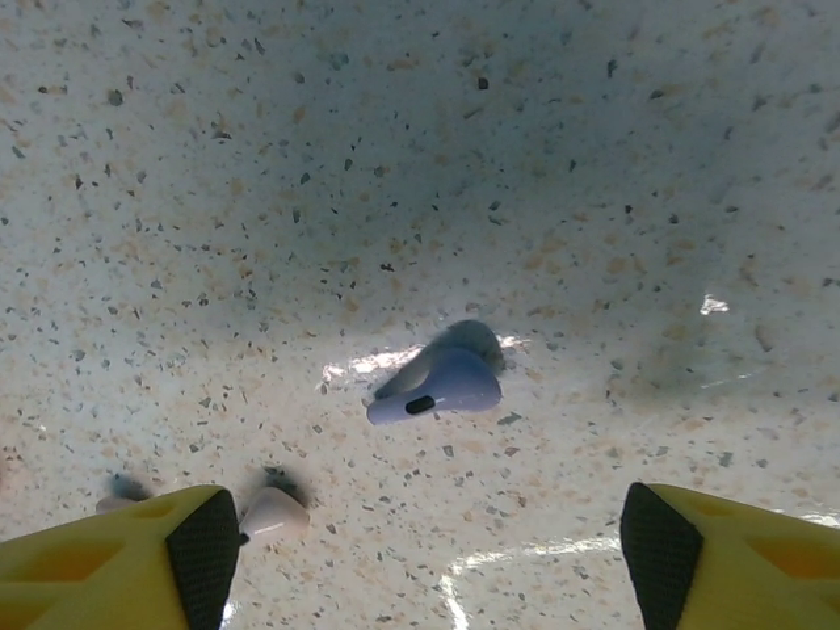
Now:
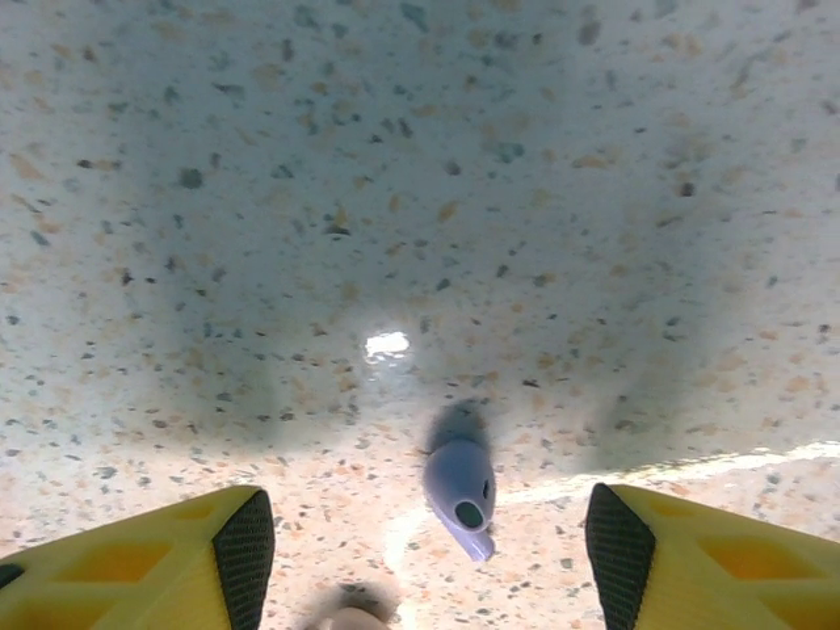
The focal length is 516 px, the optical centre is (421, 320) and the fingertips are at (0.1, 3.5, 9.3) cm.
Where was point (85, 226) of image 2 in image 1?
[47, 140]
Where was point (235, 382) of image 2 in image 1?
[163, 271]
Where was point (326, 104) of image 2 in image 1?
[201, 31]
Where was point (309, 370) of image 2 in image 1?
[215, 259]
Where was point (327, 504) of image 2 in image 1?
[243, 386]
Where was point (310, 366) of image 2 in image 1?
[215, 255]
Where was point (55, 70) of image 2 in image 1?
[17, 17]
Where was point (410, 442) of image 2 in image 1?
[299, 325]
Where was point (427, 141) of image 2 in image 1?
[276, 56]
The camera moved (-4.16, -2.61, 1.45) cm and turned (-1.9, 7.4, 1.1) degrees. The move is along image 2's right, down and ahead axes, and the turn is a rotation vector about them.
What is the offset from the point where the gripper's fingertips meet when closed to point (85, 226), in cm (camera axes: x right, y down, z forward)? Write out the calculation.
Same point in image 1: (47, 140)
Lens distortion: small
With the camera's turn undone = (47, 140) rotated by (1.9, -7.4, -1.1) degrees = (-76, 107)
Disparity in x = -76 - 85 = -161 px
Pixels from centre = -76 - 421 = -497 px
Depth = (focal length * move right - pixels from centre * move ahead) / disparity = (516 * (-4.16) - (-497) * 1.45) / (-161) = (-2146.56 - (-720.65)) / (-161) = -1425.91 / (-161) = 8.9 cm
Right of the camera = (x - centre x) * depth / focal length = (85 - 421) * 8.9 / 516 = -5.8 cm
Down from the camera = (y - centre y) * depth / focal length = (226 - 320) * 8.9 / 516 = -1.6 cm
From the fingertips = (right, down, depth) - fingertips = (-5.8, -1.6, 8.9) - (0.1, 3.5, 9.3) = (-5.9, -5.1, -0.4) cm
Between the fingers? no
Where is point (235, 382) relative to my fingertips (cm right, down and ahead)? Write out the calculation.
Same point in image 1: (163, 271)
Lens distortion: small
With the camera's turn undone = (163, 271) rotated by (1.9, -7.4, -1.1) degrees = (71, 255)
Disparity in x = 71 - 235 = -164 px
Pixels from centre = 71 - 421 = -350 px
Depth = (focal length * move right - pixels from centre * move ahead) / disparity = (516 * (-4.16) - (-350) * 1.45) / (-164) = (-2146.56 - (-507.5)) / (-164) = -1639.06 / (-164) = 10.0 cm
Right of the camera = (x - centre x) * depth / focal length = (235 - 421) * 10.0 / 516 = -3.6 cm
Down from the camera = (y - centre y) * depth / focal length = (382 - 320) * 10.0 / 516 = 1.2 cm
From the fingertips = (right, down, depth) - fingertips = (-3.6, 1.2, 10.0) - (0.1, 3.5, 9.3) = (-3.7, -2.3, 0.7) cm
Between the fingers? no
